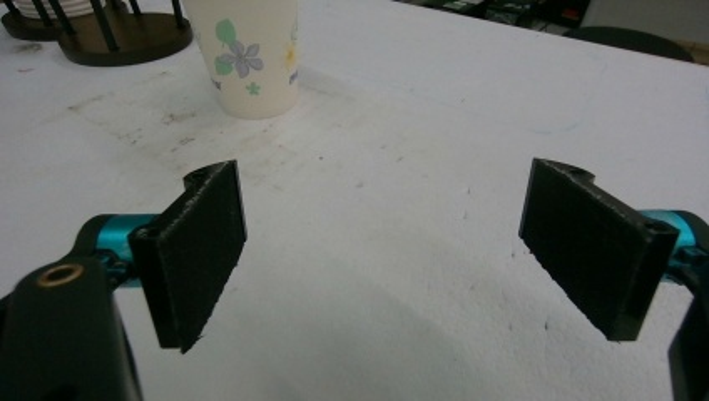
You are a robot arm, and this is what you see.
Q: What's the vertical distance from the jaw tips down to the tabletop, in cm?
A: 3.8cm
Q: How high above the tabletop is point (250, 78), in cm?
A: 2.7cm
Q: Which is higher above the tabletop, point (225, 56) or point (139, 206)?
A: point (225, 56)
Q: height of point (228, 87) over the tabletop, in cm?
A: 2.1cm
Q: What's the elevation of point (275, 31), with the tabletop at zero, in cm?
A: 5.2cm
